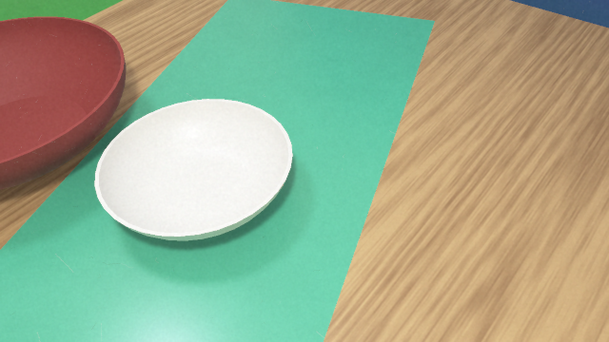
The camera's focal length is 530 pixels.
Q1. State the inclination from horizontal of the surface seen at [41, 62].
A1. 44°

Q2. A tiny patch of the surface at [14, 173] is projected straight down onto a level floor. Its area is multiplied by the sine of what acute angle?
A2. 22°

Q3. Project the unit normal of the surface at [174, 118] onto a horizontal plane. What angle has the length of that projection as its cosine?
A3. 30°

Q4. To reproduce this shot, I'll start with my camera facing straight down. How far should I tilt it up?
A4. 45°

